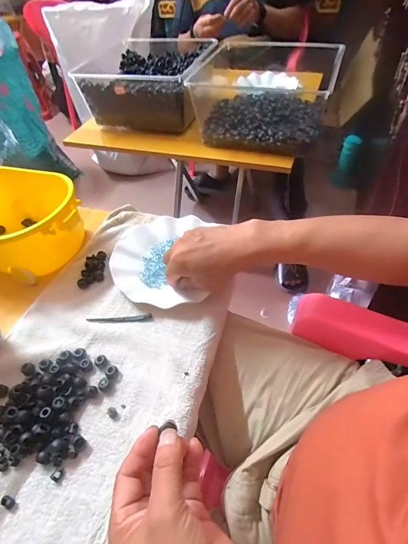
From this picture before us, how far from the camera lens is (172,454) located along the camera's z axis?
0.248 metres

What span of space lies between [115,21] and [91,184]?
0.787m

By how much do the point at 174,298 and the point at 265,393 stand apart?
0.571 ft

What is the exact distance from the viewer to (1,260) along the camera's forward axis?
1.555ft

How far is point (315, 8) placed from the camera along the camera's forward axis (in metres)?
1.586

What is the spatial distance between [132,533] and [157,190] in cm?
174.7

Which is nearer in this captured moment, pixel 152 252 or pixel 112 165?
pixel 152 252

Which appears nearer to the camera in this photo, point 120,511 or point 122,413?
point 120,511

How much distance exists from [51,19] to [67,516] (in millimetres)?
1478

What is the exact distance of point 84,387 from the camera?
38.4 cm

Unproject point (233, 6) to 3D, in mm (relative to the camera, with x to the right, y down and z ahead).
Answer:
(97, -878, 1063)

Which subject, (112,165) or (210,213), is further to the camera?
(112,165)

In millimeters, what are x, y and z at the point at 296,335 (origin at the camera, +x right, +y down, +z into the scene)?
(133, 91, 461)

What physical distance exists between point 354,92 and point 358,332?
1475mm

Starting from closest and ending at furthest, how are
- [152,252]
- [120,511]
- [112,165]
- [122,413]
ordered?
[120,511], [122,413], [152,252], [112,165]

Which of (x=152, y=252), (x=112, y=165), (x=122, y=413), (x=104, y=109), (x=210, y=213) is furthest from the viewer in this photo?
(x=112, y=165)

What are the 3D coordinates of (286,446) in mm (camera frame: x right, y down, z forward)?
(95, 201, 371)

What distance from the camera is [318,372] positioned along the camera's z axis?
417 mm

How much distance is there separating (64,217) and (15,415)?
0.262 meters

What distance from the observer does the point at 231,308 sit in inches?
40.42

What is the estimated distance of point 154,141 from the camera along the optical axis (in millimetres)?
834

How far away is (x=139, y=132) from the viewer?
846mm

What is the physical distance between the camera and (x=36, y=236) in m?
0.446
